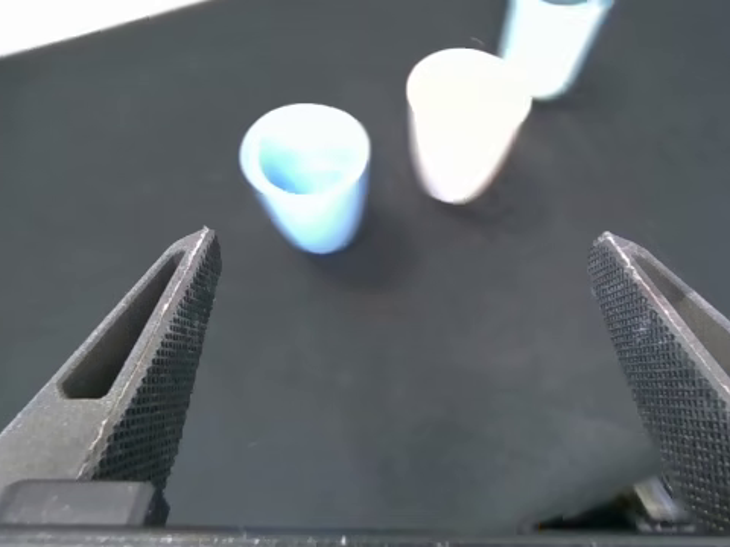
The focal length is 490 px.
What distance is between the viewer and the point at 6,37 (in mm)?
521

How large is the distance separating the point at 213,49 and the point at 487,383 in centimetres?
43.4

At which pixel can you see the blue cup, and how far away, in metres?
(307, 175), 0.387 metres

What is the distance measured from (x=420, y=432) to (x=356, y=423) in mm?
45

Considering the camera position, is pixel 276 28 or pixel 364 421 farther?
pixel 276 28

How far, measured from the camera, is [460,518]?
32.0 centimetres

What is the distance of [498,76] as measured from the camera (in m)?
0.35

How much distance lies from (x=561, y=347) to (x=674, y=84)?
299 millimetres

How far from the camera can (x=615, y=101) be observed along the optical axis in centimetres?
46.1

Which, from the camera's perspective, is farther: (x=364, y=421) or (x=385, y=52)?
(x=385, y=52)

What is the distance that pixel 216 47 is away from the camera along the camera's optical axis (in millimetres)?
516

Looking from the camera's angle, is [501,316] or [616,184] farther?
[616,184]

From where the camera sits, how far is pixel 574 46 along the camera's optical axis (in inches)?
15.51

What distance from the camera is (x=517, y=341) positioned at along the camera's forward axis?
368 millimetres

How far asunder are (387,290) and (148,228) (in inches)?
8.57

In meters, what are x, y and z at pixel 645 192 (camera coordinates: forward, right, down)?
(0.414, 0.237, -0.069)

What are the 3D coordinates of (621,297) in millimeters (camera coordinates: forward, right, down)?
(115, 60, 6)

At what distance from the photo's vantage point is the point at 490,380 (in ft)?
1.17

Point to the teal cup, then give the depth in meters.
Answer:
(549, 38), 0.389 meters

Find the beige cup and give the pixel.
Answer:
[464, 122]
